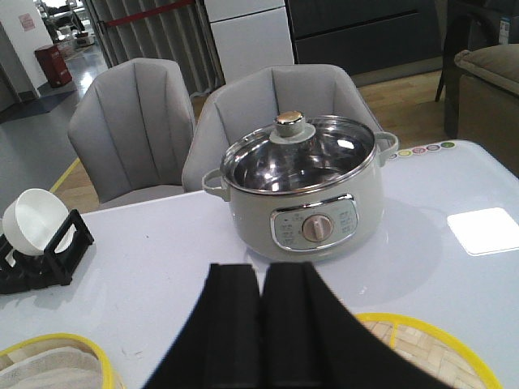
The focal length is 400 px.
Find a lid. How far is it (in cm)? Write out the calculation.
Location: (293, 156)
Endpoints: (225, 152), (374, 152)
Span in pixels = 374 − 225 = 149 px
Actual span ≈ 23.5 cm
Depth = focal length × actual span ÷ span in pixels = 400 × 23.5 ÷ 149 = 63.1 cm
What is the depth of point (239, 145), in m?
0.664
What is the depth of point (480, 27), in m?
1.773
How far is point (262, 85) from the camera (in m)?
0.992
